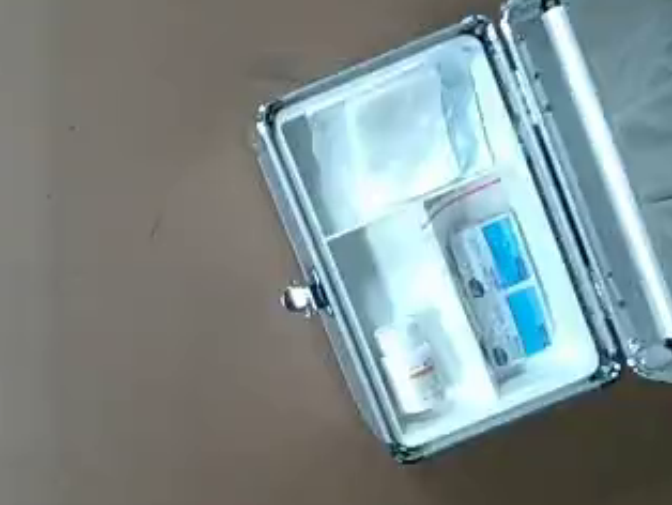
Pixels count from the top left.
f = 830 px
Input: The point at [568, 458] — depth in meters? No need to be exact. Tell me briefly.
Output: It's 0.68m away.
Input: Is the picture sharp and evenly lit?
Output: No, it is somewhat blurry, and some areas are overexposed while the surroundings are dimmer.
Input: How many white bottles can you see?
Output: one
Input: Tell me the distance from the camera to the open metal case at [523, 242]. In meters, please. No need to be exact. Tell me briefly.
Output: The camera is 0.58m from the open metal case at [523, 242].
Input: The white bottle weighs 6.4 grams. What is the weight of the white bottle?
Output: The white bottle weighs 6.4 grams.
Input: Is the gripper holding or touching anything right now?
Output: No gripper is visible in the photo, so nothing can be seen being held or touched.
